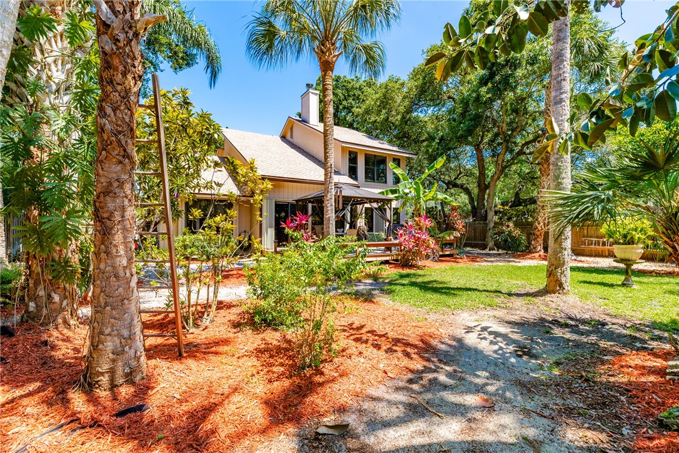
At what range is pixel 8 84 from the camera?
11.8 ft

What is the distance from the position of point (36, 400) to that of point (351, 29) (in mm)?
10474

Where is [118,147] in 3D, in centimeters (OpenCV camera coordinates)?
(-187, -67, 245)

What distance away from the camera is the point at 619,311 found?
5.35 m

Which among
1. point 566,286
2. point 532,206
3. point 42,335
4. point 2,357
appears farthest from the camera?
point 532,206

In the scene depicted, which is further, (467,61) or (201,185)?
(201,185)

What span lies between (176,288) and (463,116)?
1797 cm

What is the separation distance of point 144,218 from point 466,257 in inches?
537

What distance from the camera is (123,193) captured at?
8.16 feet

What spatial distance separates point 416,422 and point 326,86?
29.8 feet

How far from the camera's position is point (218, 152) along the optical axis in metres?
18.0

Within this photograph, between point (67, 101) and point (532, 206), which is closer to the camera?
point (67, 101)

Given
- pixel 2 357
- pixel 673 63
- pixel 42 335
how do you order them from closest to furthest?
pixel 673 63
pixel 2 357
pixel 42 335

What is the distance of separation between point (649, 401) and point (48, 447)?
4749mm

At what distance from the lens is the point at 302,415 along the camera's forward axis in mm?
2439

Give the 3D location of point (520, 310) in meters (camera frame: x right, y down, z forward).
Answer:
(3.51, 1.63, 5.61)

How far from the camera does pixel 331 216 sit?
9.08 m

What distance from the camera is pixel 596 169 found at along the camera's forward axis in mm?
4070

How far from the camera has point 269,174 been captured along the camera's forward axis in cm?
1344

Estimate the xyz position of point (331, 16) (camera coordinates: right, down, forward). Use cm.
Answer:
(-25, -614, 847)

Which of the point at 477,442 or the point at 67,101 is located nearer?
the point at 477,442

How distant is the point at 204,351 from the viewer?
3455mm

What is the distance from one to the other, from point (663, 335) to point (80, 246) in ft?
28.1
